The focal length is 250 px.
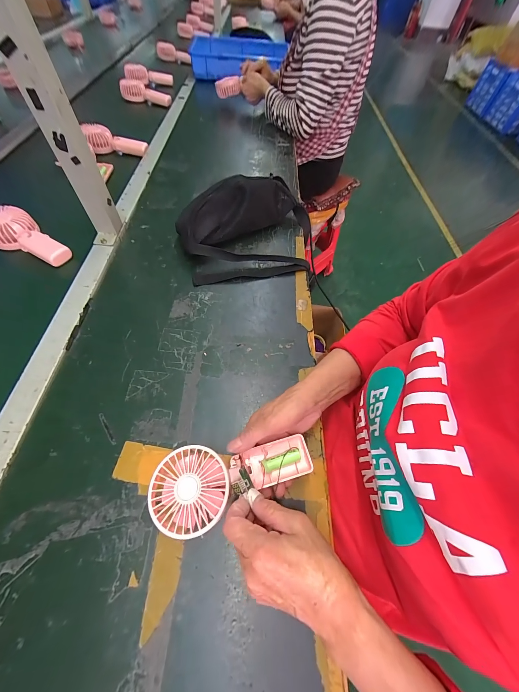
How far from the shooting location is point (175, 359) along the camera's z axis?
0.398 meters

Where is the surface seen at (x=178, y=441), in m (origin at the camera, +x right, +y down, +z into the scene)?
(-0.110, 0.130, 0.337)

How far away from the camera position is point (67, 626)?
0.244 metres

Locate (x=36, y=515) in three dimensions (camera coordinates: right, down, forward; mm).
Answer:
(-258, 196, 288)

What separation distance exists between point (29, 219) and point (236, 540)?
2.172 feet

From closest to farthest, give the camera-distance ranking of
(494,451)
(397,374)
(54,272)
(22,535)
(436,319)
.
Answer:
(494,451) < (436,319) < (397,374) < (22,535) < (54,272)

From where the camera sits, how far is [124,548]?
27.8 centimetres

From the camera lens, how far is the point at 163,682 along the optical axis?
0.750ft

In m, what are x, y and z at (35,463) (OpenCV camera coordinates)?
(-0.282, 0.147, 0.313)

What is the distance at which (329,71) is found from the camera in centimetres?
69.2

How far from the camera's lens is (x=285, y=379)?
1.277 feet

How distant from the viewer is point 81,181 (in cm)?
42.9

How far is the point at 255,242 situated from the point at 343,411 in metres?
0.396

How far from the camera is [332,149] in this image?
872 millimetres

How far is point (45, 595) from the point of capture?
255 millimetres

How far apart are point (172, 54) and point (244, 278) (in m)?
1.404

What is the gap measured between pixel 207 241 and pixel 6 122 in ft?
2.742

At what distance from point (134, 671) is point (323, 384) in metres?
0.334

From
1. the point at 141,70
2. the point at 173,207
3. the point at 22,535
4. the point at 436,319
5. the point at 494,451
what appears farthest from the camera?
the point at 141,70

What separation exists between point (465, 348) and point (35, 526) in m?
0.476

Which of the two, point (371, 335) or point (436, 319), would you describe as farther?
point (371, 335)

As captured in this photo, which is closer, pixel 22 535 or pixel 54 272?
pixel 22 535

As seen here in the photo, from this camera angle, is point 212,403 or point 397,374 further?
point 212,403
